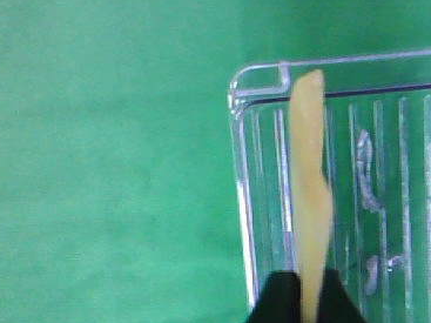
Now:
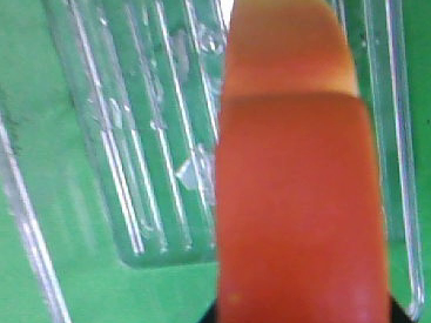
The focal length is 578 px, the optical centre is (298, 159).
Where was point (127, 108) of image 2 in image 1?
hidden
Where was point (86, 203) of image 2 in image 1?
out of view
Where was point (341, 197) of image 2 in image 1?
out of view
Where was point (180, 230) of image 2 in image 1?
out of view
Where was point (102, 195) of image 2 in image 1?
out of view
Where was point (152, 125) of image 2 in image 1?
out of view
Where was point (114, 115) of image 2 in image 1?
hidden
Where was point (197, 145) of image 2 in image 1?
out of view
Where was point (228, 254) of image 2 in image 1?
moved
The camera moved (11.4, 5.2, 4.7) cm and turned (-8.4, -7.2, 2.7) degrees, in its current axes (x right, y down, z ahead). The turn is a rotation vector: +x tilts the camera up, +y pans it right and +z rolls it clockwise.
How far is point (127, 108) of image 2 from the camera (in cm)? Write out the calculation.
Match in image 1: hidden, so can't triangulate
Depth ≈ 23.1 cm
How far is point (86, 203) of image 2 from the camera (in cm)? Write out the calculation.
Match in image 1: out of view, so can't triangulate
Depth ≈ 24.9 cm
